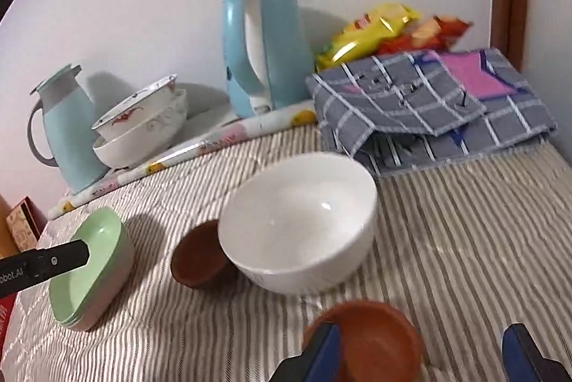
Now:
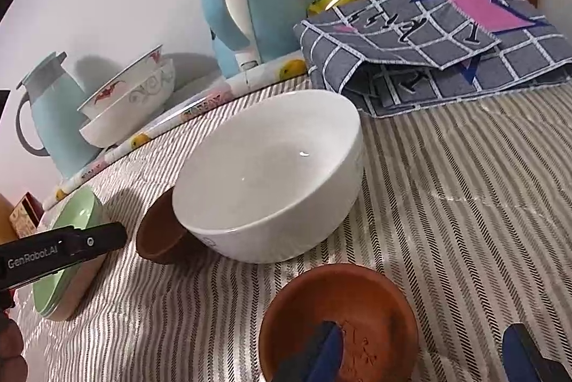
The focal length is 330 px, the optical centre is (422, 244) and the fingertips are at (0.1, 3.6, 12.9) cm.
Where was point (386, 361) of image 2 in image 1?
[395, 371]
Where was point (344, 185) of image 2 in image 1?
[363, 240]
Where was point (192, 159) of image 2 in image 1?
[230, 202]
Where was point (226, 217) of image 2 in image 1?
[266, 258]
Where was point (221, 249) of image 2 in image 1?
[259, 282]
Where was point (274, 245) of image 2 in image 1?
[305, 283]
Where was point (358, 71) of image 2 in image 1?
[368, 138]
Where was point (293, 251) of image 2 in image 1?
[318, 288]
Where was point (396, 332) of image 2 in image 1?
[403, 351]
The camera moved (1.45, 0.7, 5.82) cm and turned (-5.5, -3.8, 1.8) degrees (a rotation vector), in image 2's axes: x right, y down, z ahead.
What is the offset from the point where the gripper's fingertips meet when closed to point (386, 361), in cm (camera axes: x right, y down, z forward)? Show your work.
Match in image 1: (395, 371)
Lens distortion: small
With the camera's turn undone = (395, 371) rotated by (5.5, 3.8, -1.8) degrees = (421, 336)
Disparity in x = 421 - 386 = 35 px
Pixels from centre = 421 - 422 = -1 px
Depth = (focal length * move right - pixels from centre * move ahead) / disparity = (330 * 1.45 - (-1) * 5.82) / 35 = (478.5 - (-5.82)) / 35 = 484.32 / 35 = 13.8 cm
Right of the camera: about -1.6 cm
Down from the camera: about 5.1 cm
Offset = (right, down, depth) - fingertips = (-1.6, 5.1, 13.8) - (0.1, 3.6, 12.9) = (-1.7, 1.5, 0.9) cm
Between the fingers? maybe
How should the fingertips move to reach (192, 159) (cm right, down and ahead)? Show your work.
Match in image 1: (230, 202)
Lens distortion: too large to triangulate
Depth: about 17.1 cm
Right of the camera: about -15.0 cm
Down from the camera: about -5.5 cm
Offset = (right, down, depth) - fingertips = (-15.0, -5.5, 17.1) - (0.1, 3.6, 12.9) = (-15.1, -9.1, 4.2) cm
Between the fingers? no
